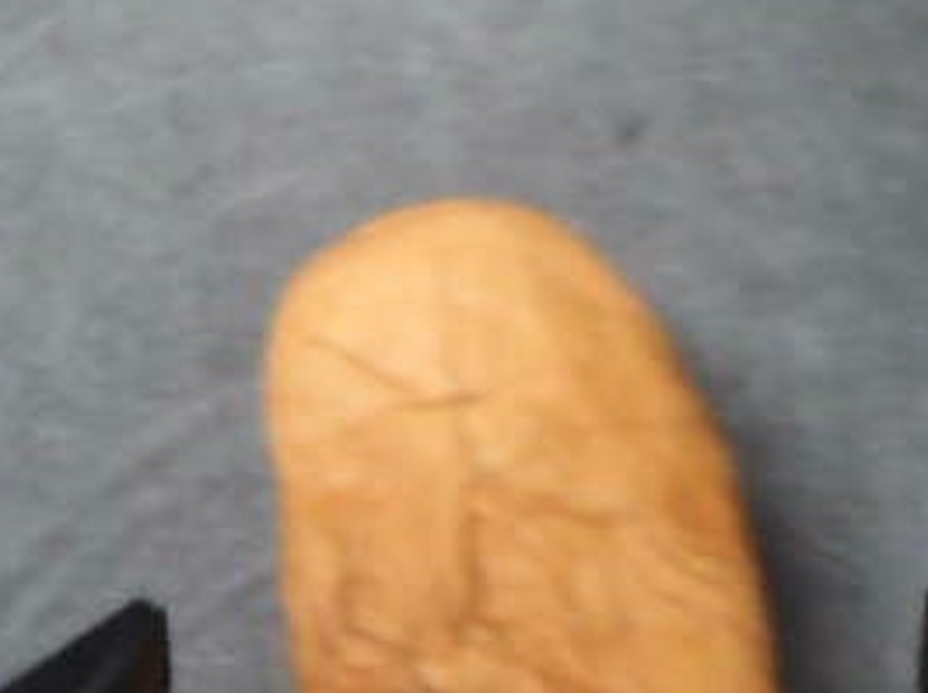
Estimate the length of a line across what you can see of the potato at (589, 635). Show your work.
Actual size ≈ 4.7 cm
Edges: (293, 661), (771, 620)
Size in the image = √((771 − 293)² + (661 − 620)²) = 480 px
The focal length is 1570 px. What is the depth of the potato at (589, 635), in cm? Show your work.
Distance = focal length × actual size ÷ size in the image = 1570 × 4.7 ÷ 480 = 15.4 cm
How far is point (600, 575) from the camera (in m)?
0.151
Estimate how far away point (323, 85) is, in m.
0.221
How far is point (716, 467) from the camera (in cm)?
16.4
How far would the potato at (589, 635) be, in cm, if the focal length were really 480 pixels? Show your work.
Distance = focal length × actual size ÷ size in the image = 480 × 4.7 ÷ 480 = 4.7 cm
